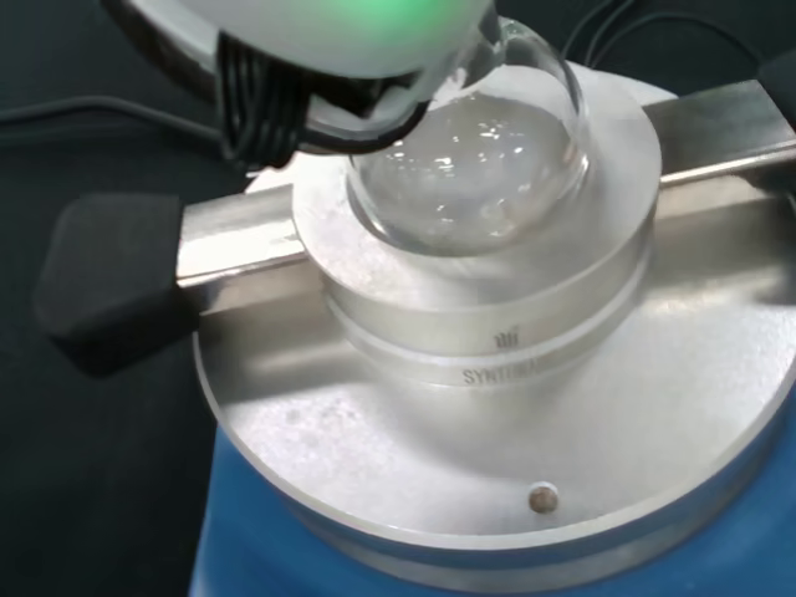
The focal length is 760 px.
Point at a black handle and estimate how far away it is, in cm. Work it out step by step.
Position in the image: (112, 305)
Edges: (35, 294), (175, 273)
Span in the image = √((175 - 35)² + (294 - 273)²) = 142 px
Actual span ≈ 2.9 cm
Distance from the camera = focal length · actual span / span in the image = 760 · 2.9 / 142 = 15.5 cm
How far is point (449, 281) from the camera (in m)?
0.144
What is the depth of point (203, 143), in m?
0.374
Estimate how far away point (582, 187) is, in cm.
14.9
